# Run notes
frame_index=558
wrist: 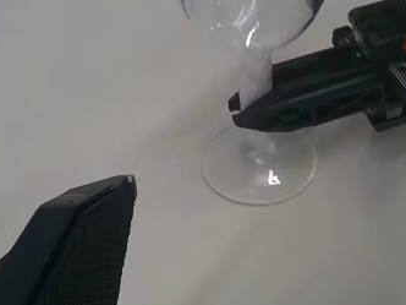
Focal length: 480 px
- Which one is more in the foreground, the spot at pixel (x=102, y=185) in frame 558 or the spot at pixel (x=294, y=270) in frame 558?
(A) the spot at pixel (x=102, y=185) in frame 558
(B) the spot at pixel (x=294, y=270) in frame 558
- (A) the spot at pixel (x=102, y=185) in frame 558
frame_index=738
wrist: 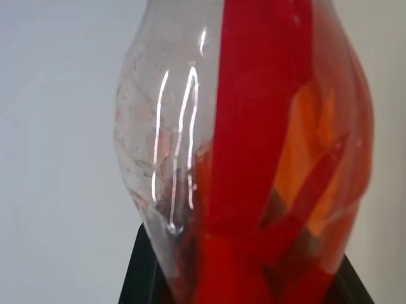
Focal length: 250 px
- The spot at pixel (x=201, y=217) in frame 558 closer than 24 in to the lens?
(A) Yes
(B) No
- (A) Yes
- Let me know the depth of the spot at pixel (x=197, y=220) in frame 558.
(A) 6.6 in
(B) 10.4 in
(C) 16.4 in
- (B) 10.4 in
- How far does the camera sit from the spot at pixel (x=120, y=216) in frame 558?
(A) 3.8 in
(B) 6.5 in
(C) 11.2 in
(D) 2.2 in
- (A) 3.8 in
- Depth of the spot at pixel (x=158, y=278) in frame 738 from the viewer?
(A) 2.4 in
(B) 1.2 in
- (A) 2.4 in
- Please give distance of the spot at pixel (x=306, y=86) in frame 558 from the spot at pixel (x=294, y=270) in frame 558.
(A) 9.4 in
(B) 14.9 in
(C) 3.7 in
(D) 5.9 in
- (C) 3.7 in
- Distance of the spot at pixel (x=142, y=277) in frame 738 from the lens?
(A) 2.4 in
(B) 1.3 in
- (A) 2.4 in
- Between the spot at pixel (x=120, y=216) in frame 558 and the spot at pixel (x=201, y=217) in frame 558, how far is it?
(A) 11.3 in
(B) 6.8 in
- (B) 6.8 in
